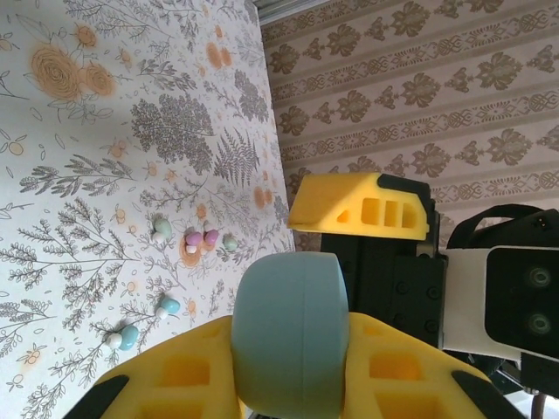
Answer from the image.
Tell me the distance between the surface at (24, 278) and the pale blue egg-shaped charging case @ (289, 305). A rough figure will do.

About 25 centimeters, straight-line.

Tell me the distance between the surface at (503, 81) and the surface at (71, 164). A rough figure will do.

About 70 centimeters, straight-line.

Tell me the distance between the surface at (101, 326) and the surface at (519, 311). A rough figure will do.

About 30 centimeters, straight-line.

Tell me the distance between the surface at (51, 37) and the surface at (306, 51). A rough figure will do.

About 57 centimeters, straight-line.

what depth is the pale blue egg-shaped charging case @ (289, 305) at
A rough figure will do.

I'd say 7 centimeters.

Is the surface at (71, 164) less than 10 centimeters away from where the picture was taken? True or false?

false

